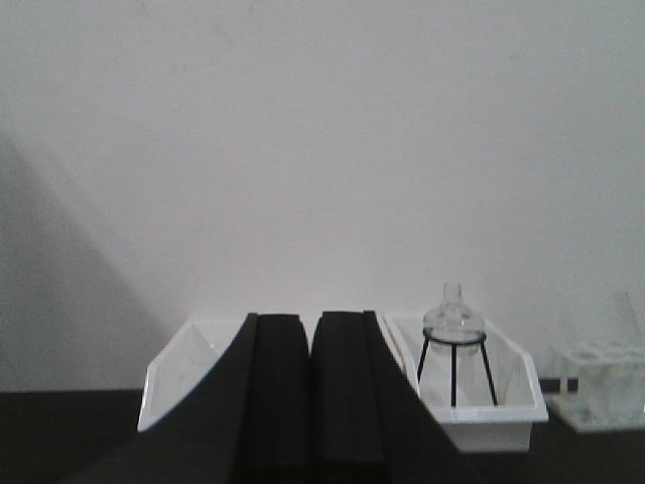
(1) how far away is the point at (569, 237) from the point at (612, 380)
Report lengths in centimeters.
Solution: 22.0 cm.
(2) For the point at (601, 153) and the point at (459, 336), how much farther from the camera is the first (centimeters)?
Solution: 13.6 cm.
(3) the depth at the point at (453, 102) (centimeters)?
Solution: 75.1 cm.
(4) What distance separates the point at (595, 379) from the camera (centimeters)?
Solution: 65.8 cm.
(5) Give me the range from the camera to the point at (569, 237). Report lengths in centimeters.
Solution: 78.1 cm.
